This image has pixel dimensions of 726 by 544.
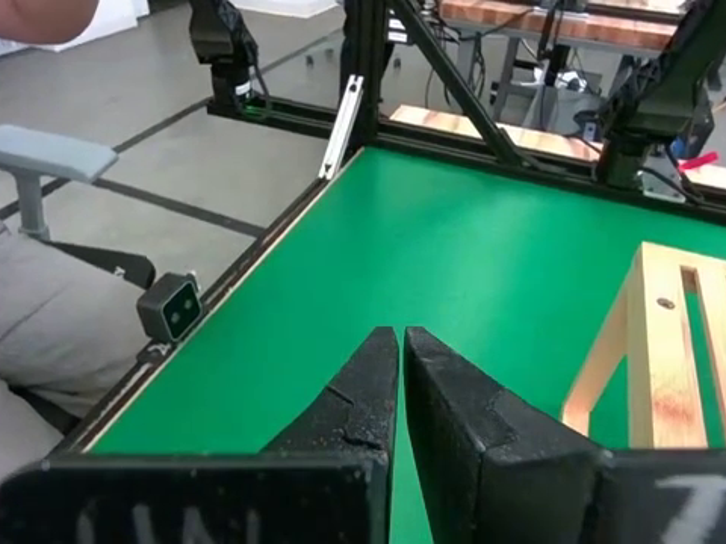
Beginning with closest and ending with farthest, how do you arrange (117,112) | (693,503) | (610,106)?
1. (693,503)
2. (610,106)
3. (117,112)

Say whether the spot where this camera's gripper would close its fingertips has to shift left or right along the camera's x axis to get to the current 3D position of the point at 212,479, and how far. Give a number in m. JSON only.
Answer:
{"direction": "left", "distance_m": 0.021}

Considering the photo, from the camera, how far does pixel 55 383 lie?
0.533 meters

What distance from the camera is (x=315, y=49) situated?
3660 mm

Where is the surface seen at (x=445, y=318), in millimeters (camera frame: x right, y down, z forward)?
(79, 45, 479)

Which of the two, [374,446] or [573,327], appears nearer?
[374,446]

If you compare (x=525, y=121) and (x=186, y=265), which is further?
(x=525, y=121)

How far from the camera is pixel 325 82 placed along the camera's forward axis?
3118mm

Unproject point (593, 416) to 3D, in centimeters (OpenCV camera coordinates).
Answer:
(18.6, 11.6, 39.7)

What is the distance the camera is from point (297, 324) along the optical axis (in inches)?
18.22

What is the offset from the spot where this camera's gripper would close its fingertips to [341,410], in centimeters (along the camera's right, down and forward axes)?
(-1.3, 0.1, -4.0)

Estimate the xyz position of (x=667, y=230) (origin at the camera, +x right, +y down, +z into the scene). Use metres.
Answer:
(0.382, -0.052, 0.617)

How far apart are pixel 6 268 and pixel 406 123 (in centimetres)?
58.3

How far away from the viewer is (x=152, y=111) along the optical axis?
2.848 m

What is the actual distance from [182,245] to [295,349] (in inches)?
60.94

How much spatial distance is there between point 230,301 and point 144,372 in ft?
0.345

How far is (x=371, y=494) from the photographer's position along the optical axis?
0.123 ft

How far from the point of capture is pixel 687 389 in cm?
21.2

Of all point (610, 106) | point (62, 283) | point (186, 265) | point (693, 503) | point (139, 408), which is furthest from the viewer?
point (186, 265)

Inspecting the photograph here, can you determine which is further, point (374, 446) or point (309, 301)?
point (309, 301)

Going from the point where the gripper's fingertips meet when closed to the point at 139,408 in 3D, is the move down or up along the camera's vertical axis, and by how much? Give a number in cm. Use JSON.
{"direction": "down", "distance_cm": 8.8}

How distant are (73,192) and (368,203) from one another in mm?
1963

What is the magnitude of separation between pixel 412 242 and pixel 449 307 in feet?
0.372

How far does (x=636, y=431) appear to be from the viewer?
8.31 inches

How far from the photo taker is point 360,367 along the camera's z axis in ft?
0.277

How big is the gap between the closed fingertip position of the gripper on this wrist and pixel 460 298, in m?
0.402

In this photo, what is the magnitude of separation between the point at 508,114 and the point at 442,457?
320.0 cm
